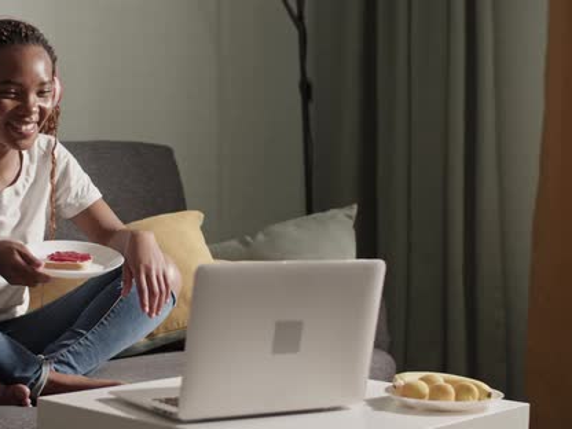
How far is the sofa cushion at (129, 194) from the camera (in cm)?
467.8
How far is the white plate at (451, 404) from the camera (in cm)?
312.7
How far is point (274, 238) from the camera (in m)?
4.571
